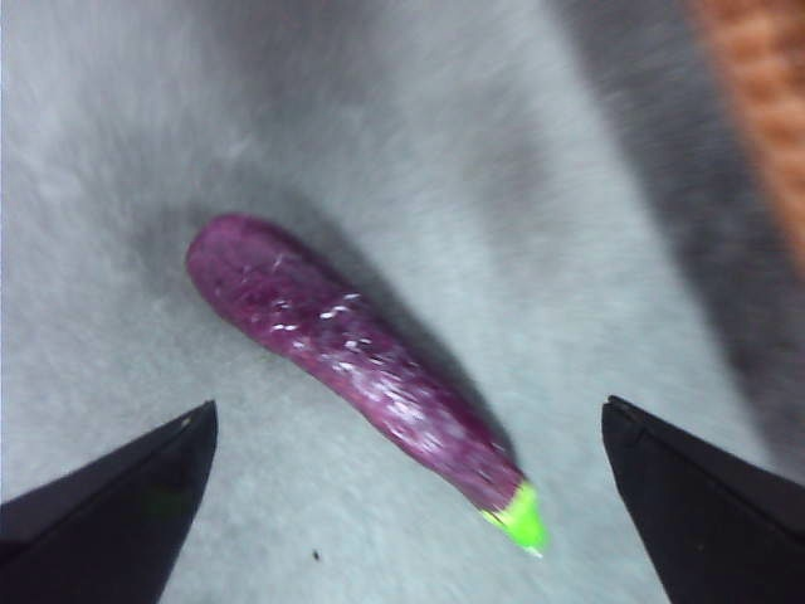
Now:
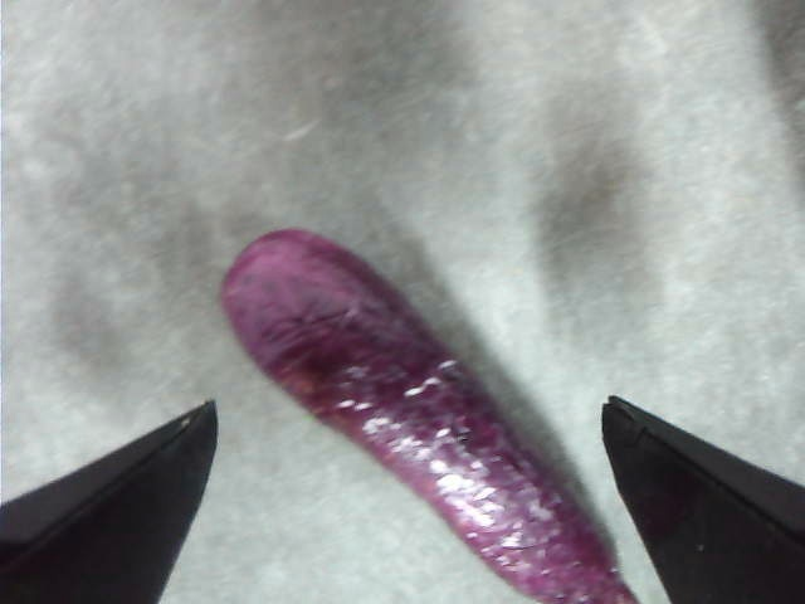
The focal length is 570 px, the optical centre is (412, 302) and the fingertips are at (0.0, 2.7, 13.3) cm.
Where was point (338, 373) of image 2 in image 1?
[271, 304]
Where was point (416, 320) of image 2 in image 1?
[327, 267]
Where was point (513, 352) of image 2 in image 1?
[416, 298]
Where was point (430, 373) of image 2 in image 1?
[339, 302]
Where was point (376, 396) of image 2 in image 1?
[299, 320]
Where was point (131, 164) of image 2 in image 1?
[118, 181]
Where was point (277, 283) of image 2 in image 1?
[224, 247]
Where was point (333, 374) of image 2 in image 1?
[268, 306]
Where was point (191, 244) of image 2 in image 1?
[165, 235]
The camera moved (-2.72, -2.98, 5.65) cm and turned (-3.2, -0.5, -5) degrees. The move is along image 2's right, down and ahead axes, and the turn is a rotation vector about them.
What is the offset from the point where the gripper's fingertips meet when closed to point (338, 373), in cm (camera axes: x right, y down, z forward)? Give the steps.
Match in image 1: (271, 304)
Lens distortion: small
With the camera's turn undone = (271, 304) rotated by (3.2, 0.5, 5) degrees = (278, 260)
Parallax in y = 260 - 373 = -113 px
Pixels from centre = 260 - 302 = -42 px
Depth = (focal length * move down - pixels from centre * move ahead) / parallax = (570 * (-2.98) - (-42) * 5.65) / (-113) = (-1698.6 - (-237.3)) / (-113) = -1461.3 / (-113) = 12.9 cm
Right of the camera = (x - centre x) * depth / focal length = (338 - 412) * 12.9 / 570 = -1.7 cm
Down from the camera = (y - centre y) * depth / focal length = (373 - 302) * 12.9 / 570 = 1.6 cm
Offset = (right, down, depth) - fingertips = (-1.7, 1.6, 12.9) - (0.0, 2.7, 13.3) = (-1.7, -1.1, -0.4) cm
Between the fingers? maybe
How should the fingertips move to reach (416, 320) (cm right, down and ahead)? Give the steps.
Match in image 1: (327, 267)
Lens distortion: small
With the camera's turn undone = (327, 267) rotated by (3.2, 0.5, 5) degrees = (336, 228)
Parallax in y = 228 - 320 = -92 px
Pixels from centre = 228 - 302 = -74 px
Depth = (focal length * move down - pixels from centre * move ahead) / parallax = (570 * (-2.98) - (-74) * 5.65) / (-92) = (-1698.6 - (-418.1)) / (-92) = -1280.5 / (-92) = 13.9 cm
Right of the camera = (x - centre x) * depth / focal length = (416 - 412) * 13.9 / 570 = 0.1 cm
Down from the camera = (y - centre y) * depth / focal length = (320 - 302) * 13.9 / 570 = 0.4 cm
Offset = (right, down, depth) - fingertips = (0.1, 0.4, 13.9) - (0.0, 2.7, 13.3) = (0.1, -2.3, 0.6) cm
Between the fingers? no
